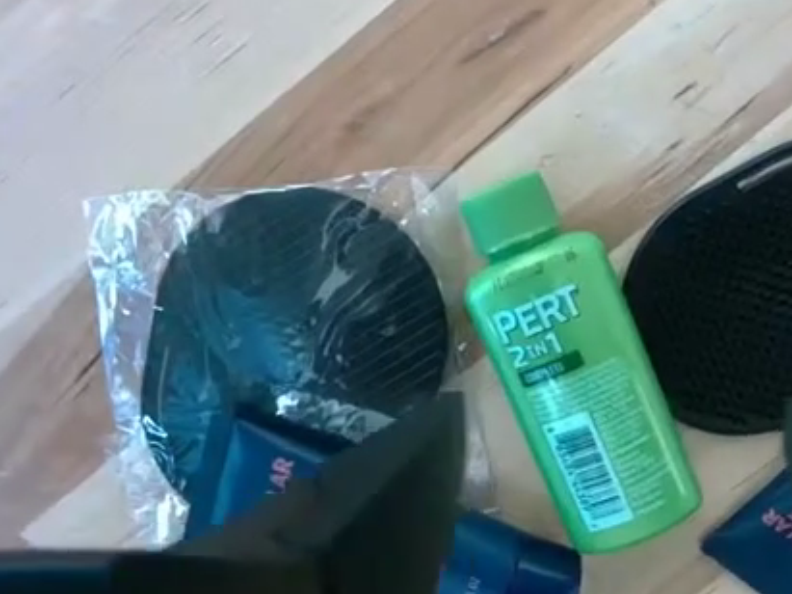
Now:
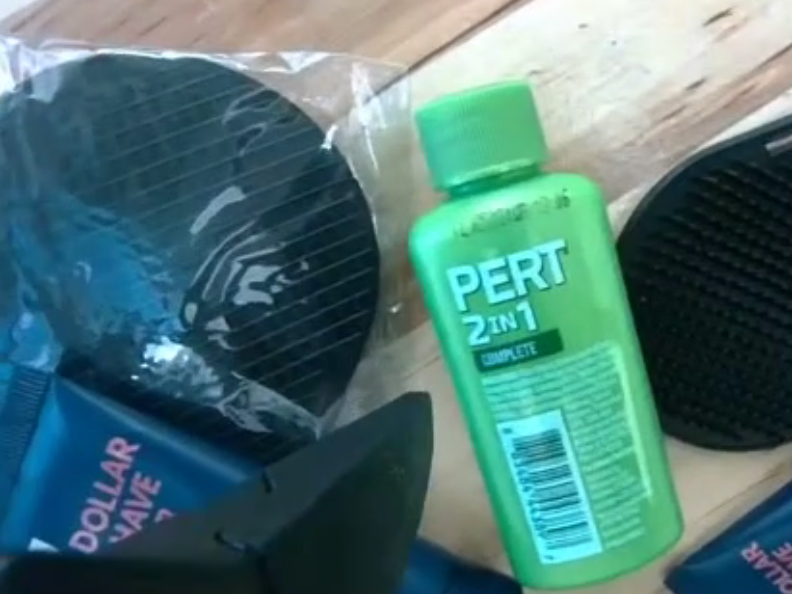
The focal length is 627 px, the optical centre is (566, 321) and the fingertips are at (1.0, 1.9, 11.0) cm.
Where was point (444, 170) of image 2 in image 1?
[483, 243]
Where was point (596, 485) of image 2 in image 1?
[622, 466]
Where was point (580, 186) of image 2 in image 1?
[585, 241]
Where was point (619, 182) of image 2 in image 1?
[620, 230]
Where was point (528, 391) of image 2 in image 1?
[561, 399]
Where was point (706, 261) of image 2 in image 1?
[697, 282]
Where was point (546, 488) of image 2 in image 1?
[585, 472]
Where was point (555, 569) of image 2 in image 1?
[600, 535]
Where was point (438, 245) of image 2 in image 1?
[483, 298]
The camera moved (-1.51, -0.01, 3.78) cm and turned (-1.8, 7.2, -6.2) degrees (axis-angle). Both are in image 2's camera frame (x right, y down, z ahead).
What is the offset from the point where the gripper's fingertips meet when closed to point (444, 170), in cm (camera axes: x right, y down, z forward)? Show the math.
Same point in image 1: (483, 243)
Lens distortion: small
Corrected for the turn = (483, 243) rotated by (1.8, -7.2, 6.2) degrees = (411, 208)
Parallax in y = 208 - 170 = 38 px
Pixels from centre = 208 - 321 = -113 px
Depth = (focal length × move down - pixels from centre × move ahead) / parallax = (627 × (-0.01) - (-113) × 3.78) / 38 = (-6.27 - (-427.14)) / 38 = 420.87 / 38 = 11.1 cm
Right of the camera = (x - centre x) × depth / focal length = (444 - 566) × 11.1 / 627 = -2.2 cm
Down from the camera = (y - centre y) × depth / focal length = (170 - 321) × 11.1 / 627 = -2.7 cm
Offset = (right, down, depth) - fingertips = (-2.2, -2.7, 11.1) - (1.0, 1.9, 11.0) = (-3.2, -4.6, 0.1) cm
Would the fingertips close on that exact spot? no
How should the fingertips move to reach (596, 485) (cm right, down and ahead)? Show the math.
Same point in image 1: (622, 466)
Lens distortion: small
Corrected for the turn = (622, 466) rotated by (1.8, -7.2, 6.2) degrees = (528, 446)
Parallax in x = 528 - 596 = -68 px
Pixels from centre = 528 - 566 = -38 px
Depth = (focal length × move right - pixels from centre × move ahead) / parallax = (627 × (-1.51) - (-38) × 3.78) / (-68) = (-946.77 - (-143.64)) / (-68) = -803.13 / (-68) = 11.8 cm
Right of the camera = (x - centre x) × depth / focal length = (596 - 566) × 11.8 / 627 = 0.6 cm
Down from the camera = (y - centre y) × depth / focal length = (485 - 321) × 11.8 / 627 = 3.1 cm
Offset = (right, down, depth) - fingertips = (0.6, 3.1, 11.8) - (1.0, 1.9, 11.0) = (-0.4, 1.2, 0.8) cm
Would the fingertips close on that exact spot? maybe
